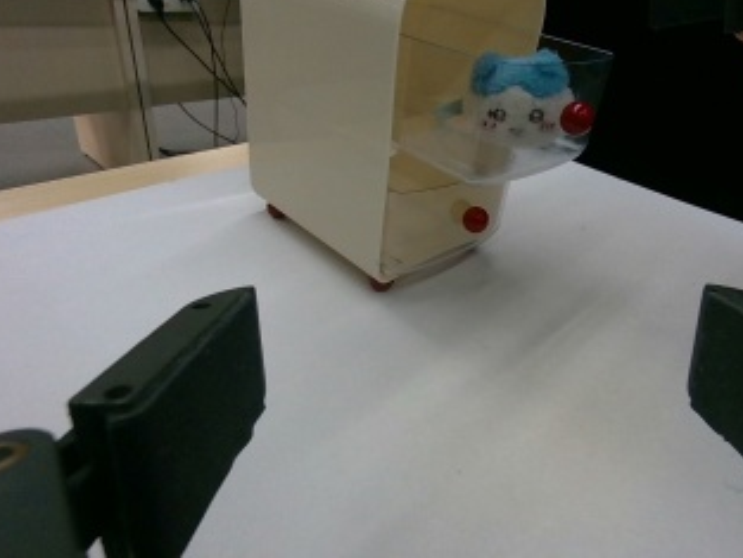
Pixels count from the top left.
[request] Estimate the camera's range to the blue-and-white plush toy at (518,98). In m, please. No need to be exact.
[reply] 0.25 metres
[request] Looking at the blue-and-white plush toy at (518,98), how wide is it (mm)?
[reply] 41 millimetres
